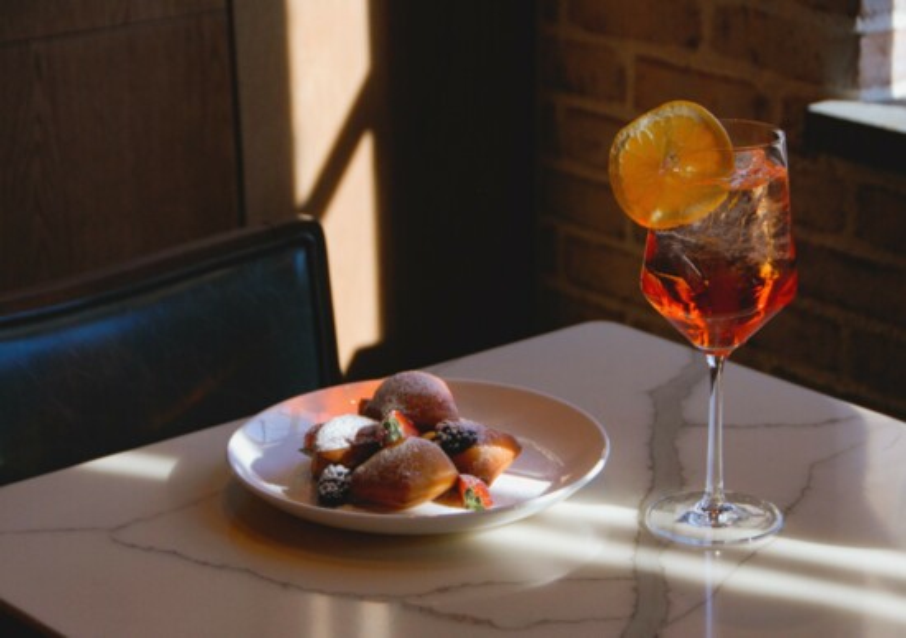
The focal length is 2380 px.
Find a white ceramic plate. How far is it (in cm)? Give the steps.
Pixel: (485, 403)
Opposite edges: (231, 462), (607, 452)
Span in the image = sqrt((607 - 231)**2 + (462 - 452)**2) = 376 px
Real span ~ 21.8 cm
Distance = focal length * real span / span in the image = 2380 * 21.8 / 376 = 138.0 cm
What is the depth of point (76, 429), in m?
1.564
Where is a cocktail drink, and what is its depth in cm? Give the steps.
Pixel: (710, 271)
Opposite edges: (697, 106), (723, 541)
Span in the image = sqrt((723 - 697)**2 + (541 - 106)**2) = 436 px
Real span ~ 23.3 cm
Distance = focal length * real span / span in the image = 2380 * 23.3 / 436 = 127.2 cm
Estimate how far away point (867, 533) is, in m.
1.308
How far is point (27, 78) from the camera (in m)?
2.189
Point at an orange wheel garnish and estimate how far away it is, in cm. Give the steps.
Pixel: (671, 165)
Opposite edges: (628, 215), (714, 116)
Span in the image = sqrt((714 - 628)**2 + (215 - 116)**2) = 131 px
Real span ~ 6.9 cm
Distance = focal length * real span / span in the image = 2380 * 6.9 / 131 = 125.4 cm
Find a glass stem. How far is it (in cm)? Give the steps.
Pixel: (715, 437)
Opposite edges: (714, 515), (717, 355)
Span in the image = sqrt((717 - 714)**2 + (515 - 355)**2) = 160 px
Real span ~ 8.9 cm
Distance = focal length * real span / span in the image = 2380 * 8.9 / 160 = 132.4 cm
